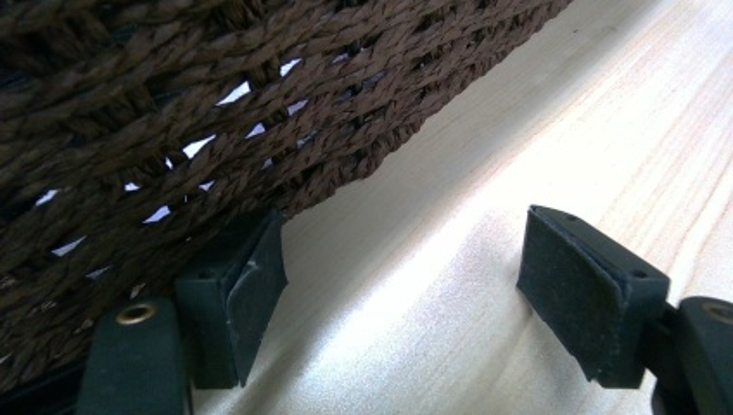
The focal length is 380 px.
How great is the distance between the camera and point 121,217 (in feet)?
0.23

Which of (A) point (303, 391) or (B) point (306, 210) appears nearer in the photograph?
(A) point (303, 391)

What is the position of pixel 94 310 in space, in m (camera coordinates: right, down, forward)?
(-0.049, 0.019, 0.067)

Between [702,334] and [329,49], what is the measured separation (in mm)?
81

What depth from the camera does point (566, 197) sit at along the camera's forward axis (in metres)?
0.12

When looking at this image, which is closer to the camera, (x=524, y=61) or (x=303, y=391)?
(x=303, y=391)

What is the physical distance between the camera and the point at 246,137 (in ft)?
0.23

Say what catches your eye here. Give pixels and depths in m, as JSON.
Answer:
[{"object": "woven wall", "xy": [215, 111], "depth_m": 0.060}]

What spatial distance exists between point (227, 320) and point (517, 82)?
0.14 meters

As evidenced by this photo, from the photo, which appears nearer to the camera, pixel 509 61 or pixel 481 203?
pixel 481 203

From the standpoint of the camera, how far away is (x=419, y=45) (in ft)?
0.33

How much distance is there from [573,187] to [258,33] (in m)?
0.11

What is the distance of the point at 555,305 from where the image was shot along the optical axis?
8.1cm

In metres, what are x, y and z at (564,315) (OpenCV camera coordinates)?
(0.041, 0.023, 0.078)

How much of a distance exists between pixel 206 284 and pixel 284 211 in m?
0.04

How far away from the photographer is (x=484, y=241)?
0.11 m

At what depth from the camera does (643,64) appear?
0.15 meters

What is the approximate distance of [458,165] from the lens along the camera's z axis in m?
0.13
